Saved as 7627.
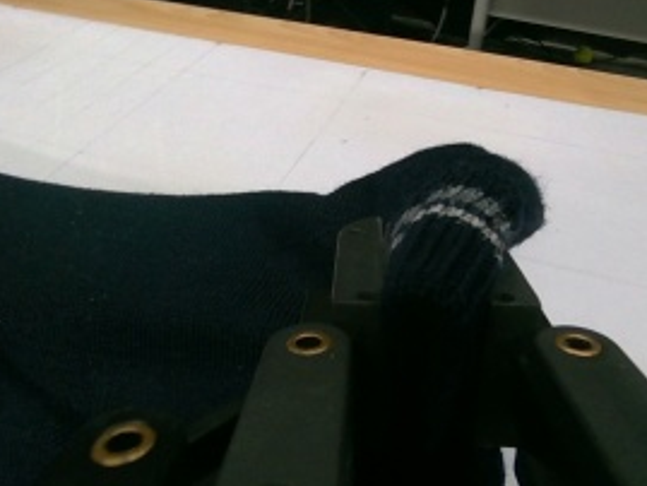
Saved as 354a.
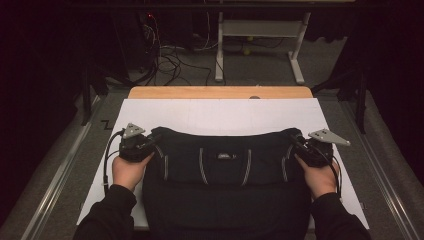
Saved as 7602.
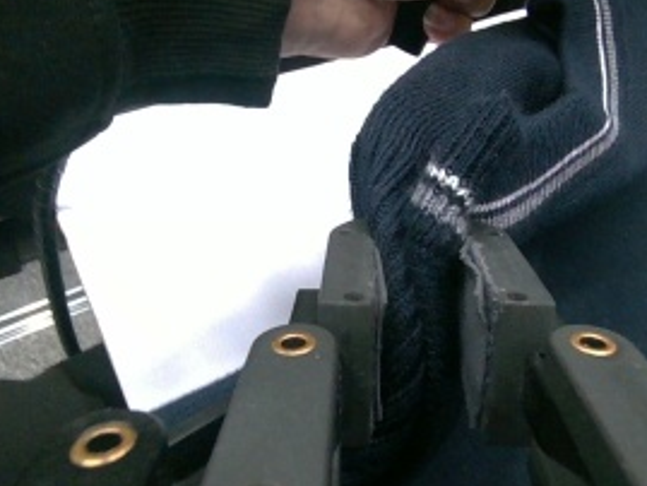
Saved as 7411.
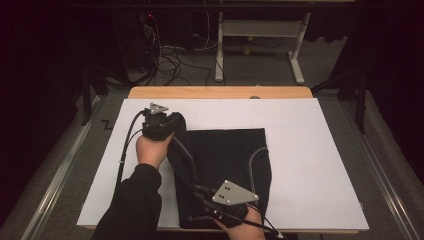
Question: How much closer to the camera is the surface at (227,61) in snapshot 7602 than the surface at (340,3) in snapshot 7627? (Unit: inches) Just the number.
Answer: 65.2

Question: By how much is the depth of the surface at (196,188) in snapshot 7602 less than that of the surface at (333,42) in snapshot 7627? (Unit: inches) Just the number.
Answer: 4.6

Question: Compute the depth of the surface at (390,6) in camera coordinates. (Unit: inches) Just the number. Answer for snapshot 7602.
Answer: 7.7

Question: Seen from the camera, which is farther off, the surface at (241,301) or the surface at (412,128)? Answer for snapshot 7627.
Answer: surface at (412,128)

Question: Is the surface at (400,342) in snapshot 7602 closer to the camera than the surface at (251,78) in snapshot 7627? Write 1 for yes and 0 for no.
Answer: 1

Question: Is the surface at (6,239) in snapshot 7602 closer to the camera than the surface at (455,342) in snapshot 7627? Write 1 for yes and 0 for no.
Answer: 0

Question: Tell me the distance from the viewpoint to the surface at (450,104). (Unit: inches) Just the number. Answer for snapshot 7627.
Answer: 13.0

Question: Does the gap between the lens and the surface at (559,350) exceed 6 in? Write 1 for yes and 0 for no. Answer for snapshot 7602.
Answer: 0

